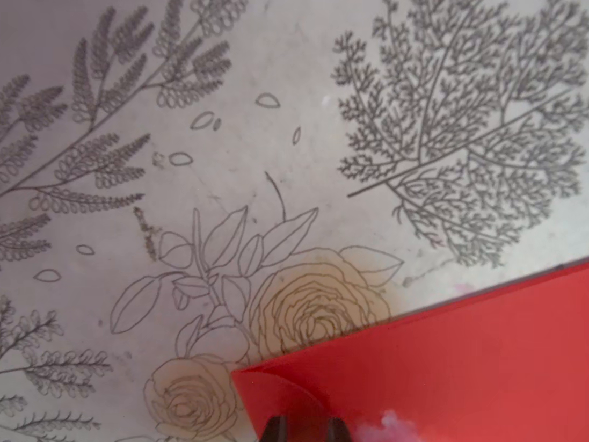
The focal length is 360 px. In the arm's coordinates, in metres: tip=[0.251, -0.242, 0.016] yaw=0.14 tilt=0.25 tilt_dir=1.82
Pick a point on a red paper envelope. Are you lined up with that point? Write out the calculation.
Red paper envelope: at (522, 374)
Going straight down, the gripper lands at: (315, 418)
Gap right in the picture ~ 0.053 m
Gap up in the picture ~ 0.014 m
Picture right, in the arm's axes = (cos(yaw), sin(yaw)) = (cos(0.14), sin(0.14)) = (0.990, 0.140)
Picture up, in the arm's axes = (-sin(yaw), cos(yaw)) = (-0.140, 0.990)
Move = gap right * picture right + gap up * picture up = 0.053 * (0.990, 0.140) + 0.014 * (-0.140, 0.990) = (0.051, 0.021) m
Goal = tip + move = (0.251, -0.242) + (0.051, 0.021) = (0.302, -0.221) m
Distance to move = sqrt(0.051**2 + 0.021**2) = 0.055 m
Lined up (within 0.02 m)? 0.055 >= 0.02, so no
